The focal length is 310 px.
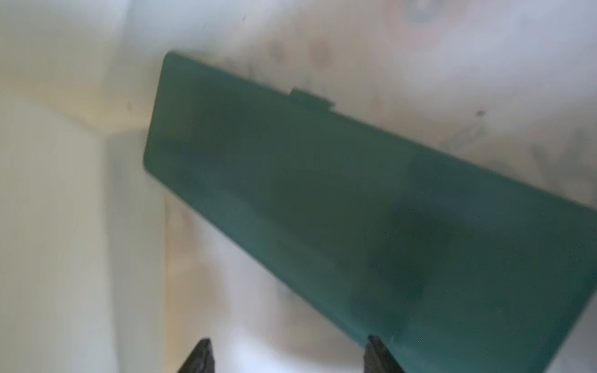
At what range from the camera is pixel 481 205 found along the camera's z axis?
10.2 cm

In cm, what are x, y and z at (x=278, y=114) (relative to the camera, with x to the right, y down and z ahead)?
(-1.0, -3.1, 14.1)

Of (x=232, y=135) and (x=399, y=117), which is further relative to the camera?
(x=232, y=135)

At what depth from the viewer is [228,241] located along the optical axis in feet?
0.555

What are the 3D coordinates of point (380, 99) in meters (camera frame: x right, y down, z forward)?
(0.033, -0.033, 0.126)

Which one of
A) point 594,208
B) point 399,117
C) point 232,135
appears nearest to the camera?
point 594,208

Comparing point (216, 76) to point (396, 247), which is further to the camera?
point (216, 76)

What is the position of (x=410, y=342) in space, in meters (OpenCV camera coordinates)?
(0.038, 0.049, 0.109)

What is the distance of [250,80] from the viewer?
0.151 meters

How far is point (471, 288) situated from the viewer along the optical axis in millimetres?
101

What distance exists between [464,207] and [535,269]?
0.024 metres

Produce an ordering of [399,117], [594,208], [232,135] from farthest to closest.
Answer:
[232,135] > [399,117] > [594,208]

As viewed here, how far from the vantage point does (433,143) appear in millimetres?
112

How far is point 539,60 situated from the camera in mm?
101

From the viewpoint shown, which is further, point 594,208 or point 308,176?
point 308,176

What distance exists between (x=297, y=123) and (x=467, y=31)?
0.070 m

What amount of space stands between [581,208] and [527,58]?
46 millimetres

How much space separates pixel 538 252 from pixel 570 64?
0.055m

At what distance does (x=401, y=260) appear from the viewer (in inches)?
4.41

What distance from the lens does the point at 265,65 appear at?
0.150m

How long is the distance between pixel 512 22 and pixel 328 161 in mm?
75

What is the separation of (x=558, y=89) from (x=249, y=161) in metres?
0.118

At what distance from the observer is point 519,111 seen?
102 mm
